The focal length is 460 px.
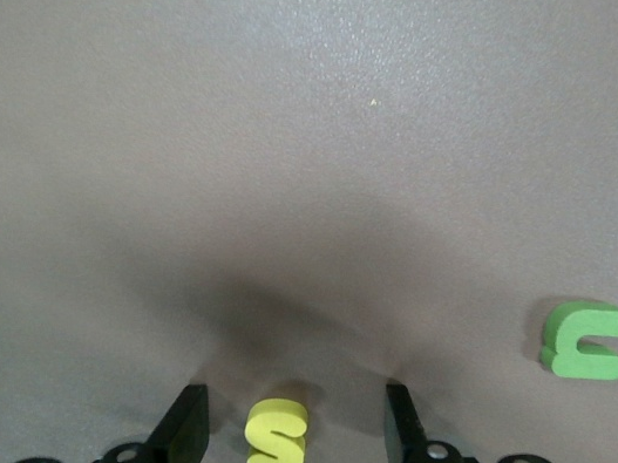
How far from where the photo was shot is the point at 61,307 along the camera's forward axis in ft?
0.483

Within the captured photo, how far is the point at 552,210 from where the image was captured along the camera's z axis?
0.449 ft

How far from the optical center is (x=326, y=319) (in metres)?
0.145

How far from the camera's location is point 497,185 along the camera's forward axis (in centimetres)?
13.6

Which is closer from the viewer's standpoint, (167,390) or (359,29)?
(359,29)

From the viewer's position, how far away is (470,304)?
14.3cm

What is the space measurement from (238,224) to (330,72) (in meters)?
0.053

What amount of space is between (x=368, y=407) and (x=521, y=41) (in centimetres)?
12.3

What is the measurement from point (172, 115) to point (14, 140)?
4.8 centimetres

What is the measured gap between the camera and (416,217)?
0.455 ft

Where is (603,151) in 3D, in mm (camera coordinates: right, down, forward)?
(89, -24, 133)

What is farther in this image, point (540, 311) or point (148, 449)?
point (540, 311)

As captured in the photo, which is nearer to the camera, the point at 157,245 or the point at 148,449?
the point at 148,449

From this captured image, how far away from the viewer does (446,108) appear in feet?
0.435

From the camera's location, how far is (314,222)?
0.140m

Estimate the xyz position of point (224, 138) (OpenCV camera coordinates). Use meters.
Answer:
(-0.025, -0.028, 0.136)

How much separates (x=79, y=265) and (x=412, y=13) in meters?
0.126

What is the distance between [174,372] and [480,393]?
0.102m

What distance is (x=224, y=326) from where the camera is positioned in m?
0.147

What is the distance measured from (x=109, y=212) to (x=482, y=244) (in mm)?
116

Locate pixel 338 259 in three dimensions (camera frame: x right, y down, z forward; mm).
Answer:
(9, 9, 142)
